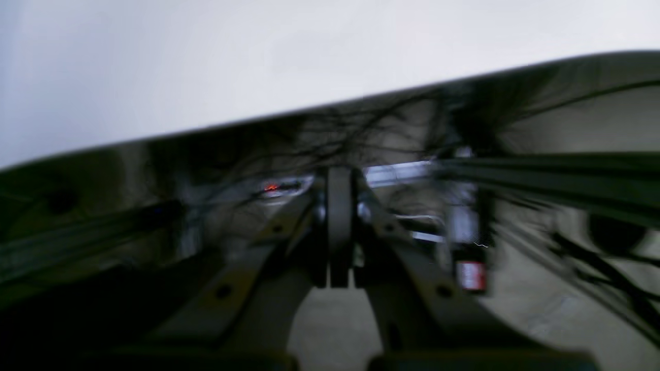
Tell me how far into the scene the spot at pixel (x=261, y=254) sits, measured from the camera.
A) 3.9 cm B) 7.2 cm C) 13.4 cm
B)
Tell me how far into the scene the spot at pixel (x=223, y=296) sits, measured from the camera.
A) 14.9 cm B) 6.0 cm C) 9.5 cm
B)
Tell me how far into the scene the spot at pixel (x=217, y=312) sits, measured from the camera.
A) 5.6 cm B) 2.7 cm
A)
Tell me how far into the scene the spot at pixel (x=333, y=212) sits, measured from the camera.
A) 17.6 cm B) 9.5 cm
B)
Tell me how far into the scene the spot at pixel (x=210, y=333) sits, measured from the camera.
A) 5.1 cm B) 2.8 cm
A)
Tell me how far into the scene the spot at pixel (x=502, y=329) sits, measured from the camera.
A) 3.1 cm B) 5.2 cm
B)
